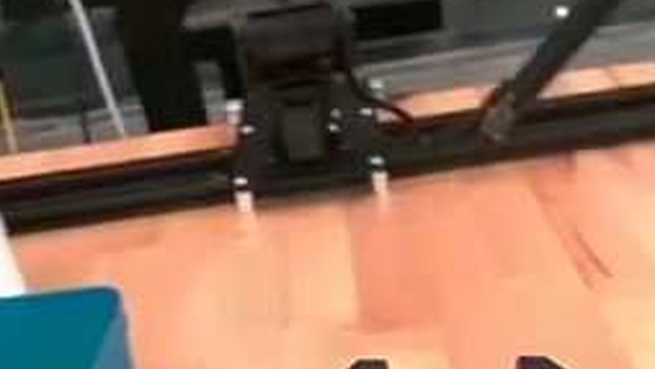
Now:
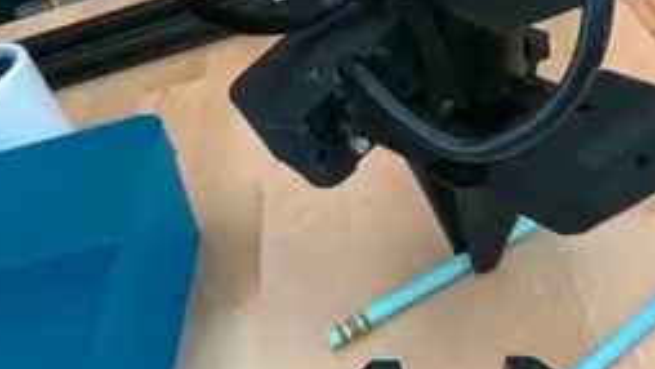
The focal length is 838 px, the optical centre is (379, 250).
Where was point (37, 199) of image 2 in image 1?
out of view
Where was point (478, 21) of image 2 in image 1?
moved
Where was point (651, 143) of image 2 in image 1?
out of view
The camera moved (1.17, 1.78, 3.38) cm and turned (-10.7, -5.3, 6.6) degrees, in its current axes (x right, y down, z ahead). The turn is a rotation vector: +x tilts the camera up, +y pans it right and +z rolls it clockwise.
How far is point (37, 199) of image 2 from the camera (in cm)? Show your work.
Same point in image 1: out of view, so can't triangulate
Depth by eye: about 45.7 cm
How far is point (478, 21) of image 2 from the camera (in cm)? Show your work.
Same point in image 1: it moved, so can't triangulate
Depth by eye: about 22.1 cm
